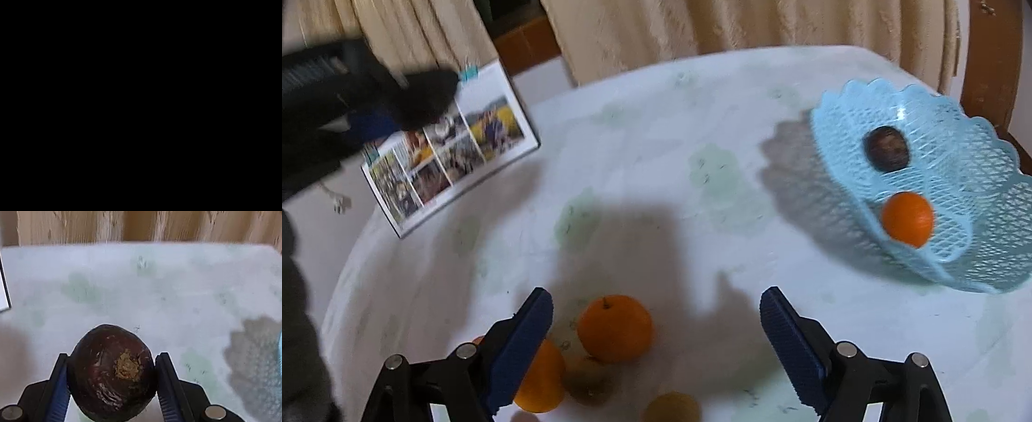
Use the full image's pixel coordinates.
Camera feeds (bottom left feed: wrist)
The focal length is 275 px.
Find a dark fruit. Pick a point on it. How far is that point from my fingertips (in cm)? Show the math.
Where the fingertips would meet: pixel (112, 362), depth ≈ 13.1 cm
Dark fruit: pixel (113, 374), depth ≈ 10.7 cm
Forward = object depth - fingertip depth = 10.7 - 13.1 = -2.4 cm
Right of the fingertips ≈ 0.0 cm
Down from the fingertips ≈ -0.1 cm
Distance = √(forward² + right² + down²) = √((-2.4)² + 0.0² + (-0.1)²) = 2.4 cm
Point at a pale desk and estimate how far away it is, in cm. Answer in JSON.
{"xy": [161, 282], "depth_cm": 43.1}
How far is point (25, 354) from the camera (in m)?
0.297
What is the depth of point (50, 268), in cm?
41.0
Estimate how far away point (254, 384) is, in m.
0.297
